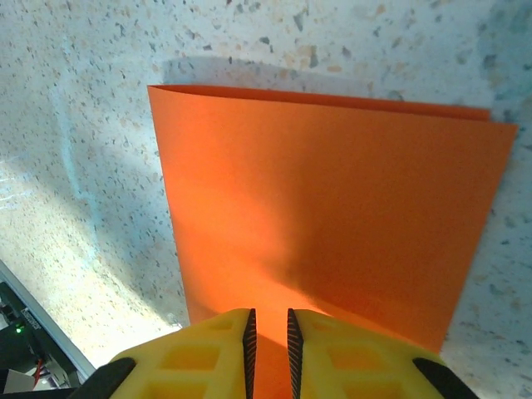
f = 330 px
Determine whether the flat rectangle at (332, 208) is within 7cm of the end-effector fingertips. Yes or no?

Yes.

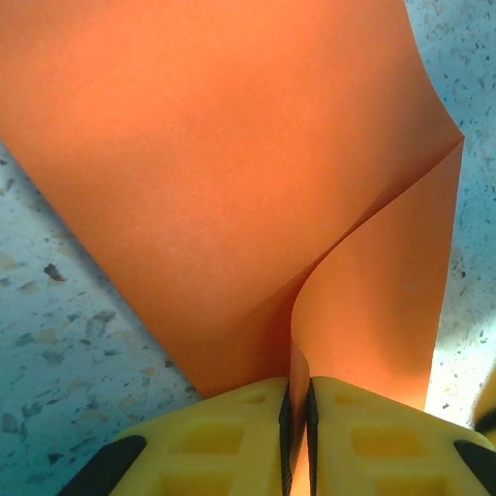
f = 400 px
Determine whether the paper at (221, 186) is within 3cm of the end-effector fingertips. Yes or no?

No.

